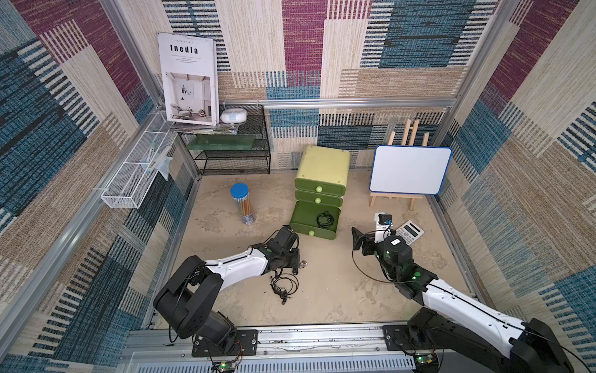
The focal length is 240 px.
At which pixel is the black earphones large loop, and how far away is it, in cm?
(318, 217), 103.5 cm
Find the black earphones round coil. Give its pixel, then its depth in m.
(324, 219), 1.033 m
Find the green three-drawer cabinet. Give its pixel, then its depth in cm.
(320, 181), 88.8 cm
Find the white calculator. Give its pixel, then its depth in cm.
(411, 232), 98.1 cm
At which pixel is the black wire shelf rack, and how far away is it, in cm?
(246, 151), 116.8 cm
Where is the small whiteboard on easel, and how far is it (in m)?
(398, 171), 0.996 m
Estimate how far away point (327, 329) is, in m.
0.784
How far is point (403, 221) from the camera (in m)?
1.030
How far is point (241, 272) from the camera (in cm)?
54.6
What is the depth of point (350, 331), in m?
0.785
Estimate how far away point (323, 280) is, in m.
0.877
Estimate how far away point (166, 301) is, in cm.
45.3
